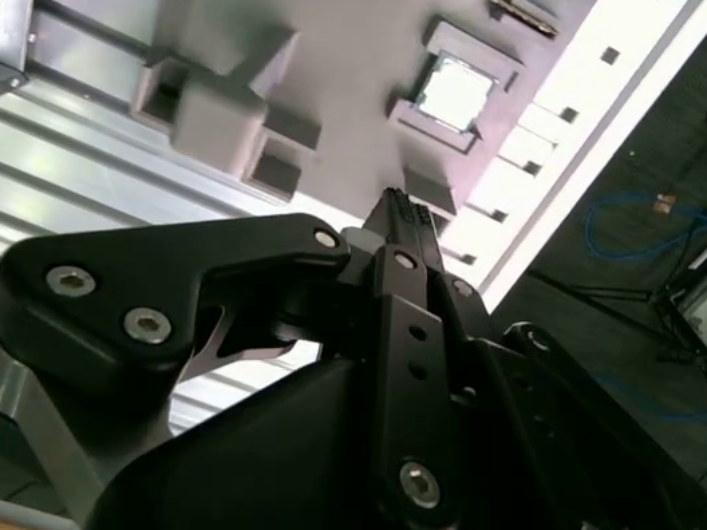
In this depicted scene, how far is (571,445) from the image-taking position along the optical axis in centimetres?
8.3

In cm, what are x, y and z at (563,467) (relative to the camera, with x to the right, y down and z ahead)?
(3.1, 3.0, 7.7)

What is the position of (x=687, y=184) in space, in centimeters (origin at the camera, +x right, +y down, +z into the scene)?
(80.7, -19.6, 125.4)

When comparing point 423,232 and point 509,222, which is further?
point 509,222

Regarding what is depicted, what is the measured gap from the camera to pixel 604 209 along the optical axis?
4.288 feet

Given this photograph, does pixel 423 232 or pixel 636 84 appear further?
pixel 636 84

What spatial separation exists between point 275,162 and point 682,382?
167.2 centimetres

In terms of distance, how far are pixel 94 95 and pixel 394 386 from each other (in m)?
0.333

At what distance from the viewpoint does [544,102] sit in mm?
326

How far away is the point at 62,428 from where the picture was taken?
0.230 ft

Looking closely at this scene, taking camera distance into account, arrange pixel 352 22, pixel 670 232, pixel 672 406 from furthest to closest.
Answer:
1. pixel 672 406
2. pixel 670 232
3. pixel 352 22

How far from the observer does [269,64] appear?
9.54 inches

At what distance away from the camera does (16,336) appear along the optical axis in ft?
0.238

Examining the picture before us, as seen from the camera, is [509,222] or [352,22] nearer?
[352,22]

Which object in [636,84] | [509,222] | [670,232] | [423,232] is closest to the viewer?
[423,232]

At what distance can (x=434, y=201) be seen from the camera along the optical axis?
32.2cm

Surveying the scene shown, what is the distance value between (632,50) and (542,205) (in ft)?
0.361

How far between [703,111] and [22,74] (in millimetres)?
1316

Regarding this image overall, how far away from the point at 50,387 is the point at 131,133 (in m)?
0.312

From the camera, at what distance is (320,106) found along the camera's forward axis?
32.7 cm

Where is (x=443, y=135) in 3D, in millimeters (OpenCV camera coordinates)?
(56, -80, 325)

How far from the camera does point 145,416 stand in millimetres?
76

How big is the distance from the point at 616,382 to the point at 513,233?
143.3cm
